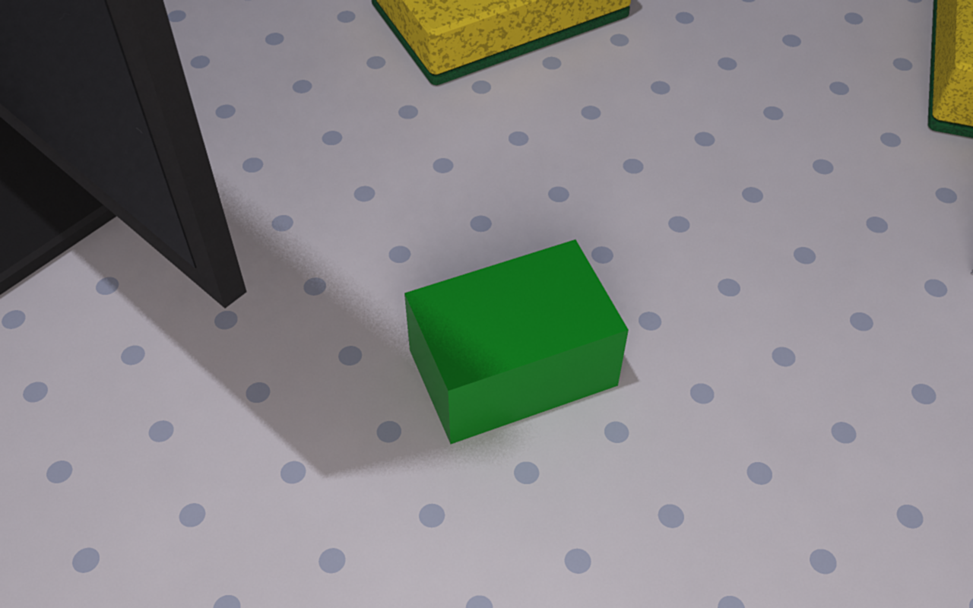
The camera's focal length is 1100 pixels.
Measure how far the point at 597,127 and the block near 515,340 are from each other. (Unit: millimeters) Roughly is fine. Answer in JSON.
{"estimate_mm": 155}
The block near 515,340 closer than the point at 597,127? Answer in JSON.
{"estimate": true}
Taking the point at 96,150 as the closer one, how much farther is the point at 219,169? (Unit: millimeters) Roughly is fine. Answer in JSON.
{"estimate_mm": 187}
Between the point at 389,519 and the point at 230,140, what's the distance? (Unit: millimeters) Roughly is fine. Answer in JSON.
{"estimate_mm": 203}
